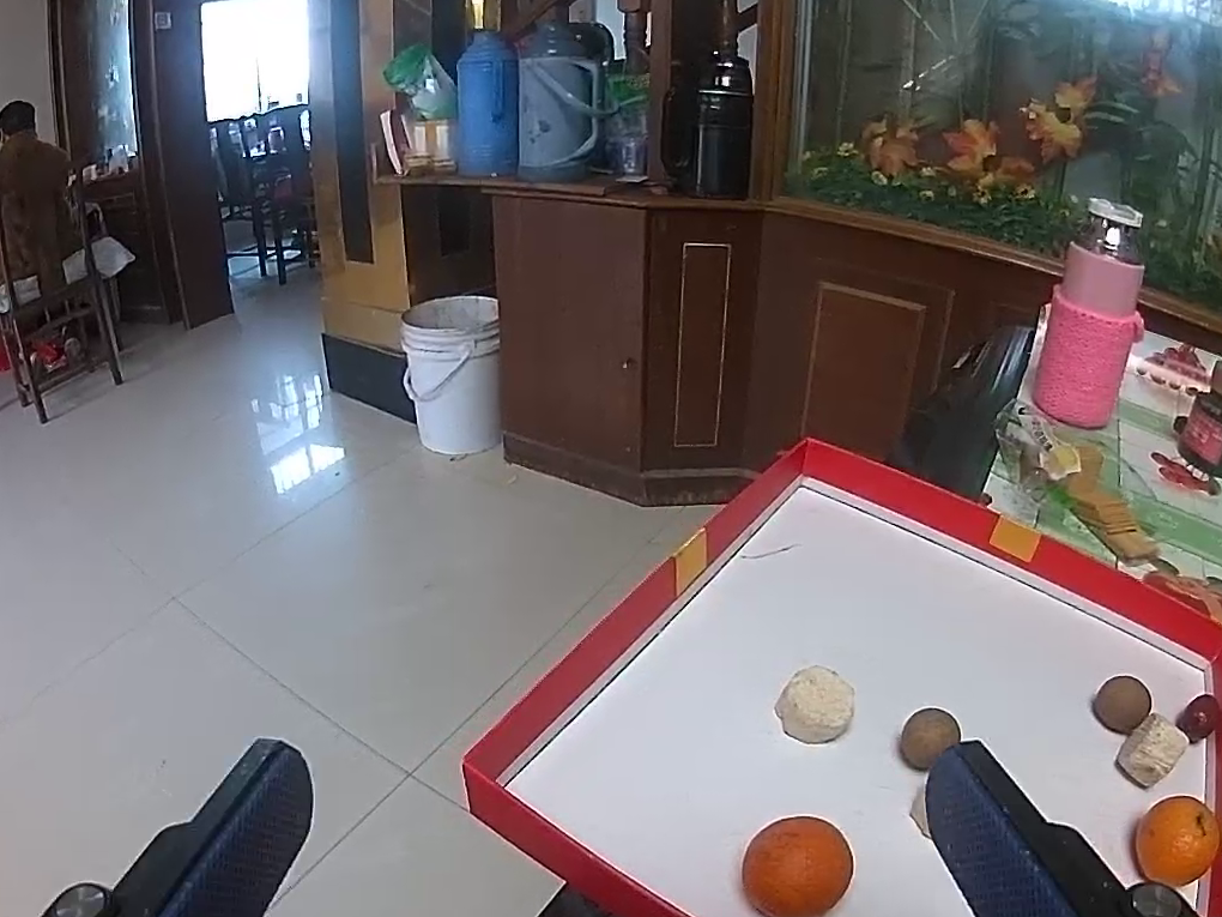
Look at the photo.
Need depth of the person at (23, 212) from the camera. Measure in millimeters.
approximately 1841 millimeters
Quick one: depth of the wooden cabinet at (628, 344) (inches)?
approximately 62 inches
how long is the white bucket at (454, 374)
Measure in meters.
approximately 0.45 meters
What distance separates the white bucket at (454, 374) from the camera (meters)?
approximately 1.85 meters
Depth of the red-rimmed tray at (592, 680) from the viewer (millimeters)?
approximately 265 millimeters
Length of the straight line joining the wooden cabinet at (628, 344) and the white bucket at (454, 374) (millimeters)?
approximately 527 millimeters
